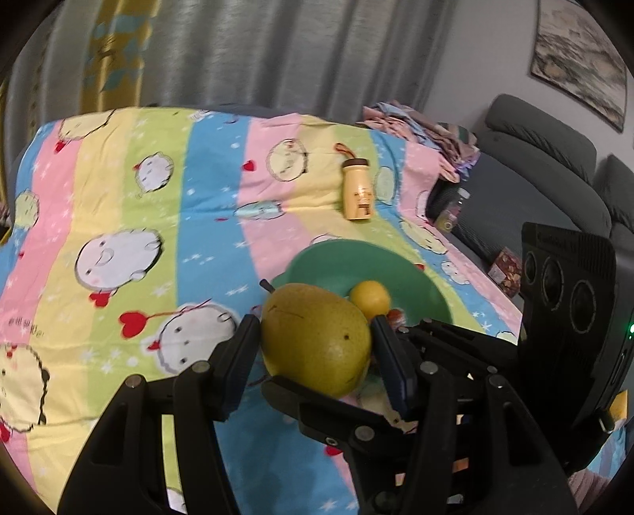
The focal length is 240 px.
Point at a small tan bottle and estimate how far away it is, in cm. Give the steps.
Location: (358, 190)
Endpoints: (341, 183), (372, 179)
Span in pixels = sqrt((372 - 341)**2 + (183 - 179)**2) = 31 px
Actual span ~ 7.0 cm
Distance = focal length * actual span / span in pixels = 240 * 7.0 / 31 = 54.2 cm
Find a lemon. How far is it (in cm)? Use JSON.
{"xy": [371, 297], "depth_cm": 30.3}
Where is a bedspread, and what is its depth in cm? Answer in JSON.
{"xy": [131, 198], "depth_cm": 35.2}
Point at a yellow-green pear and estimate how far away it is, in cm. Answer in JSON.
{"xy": [315, 337], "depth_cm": 9.4}
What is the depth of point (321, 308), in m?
0.105
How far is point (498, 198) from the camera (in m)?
0.640
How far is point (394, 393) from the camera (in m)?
0.075
